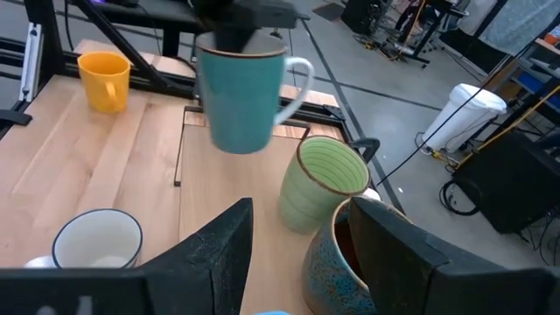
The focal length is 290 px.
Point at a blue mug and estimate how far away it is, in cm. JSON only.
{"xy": [240, 77], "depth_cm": 26.8}
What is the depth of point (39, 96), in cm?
56.4
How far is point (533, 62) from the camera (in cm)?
346.9
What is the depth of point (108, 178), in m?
0.49
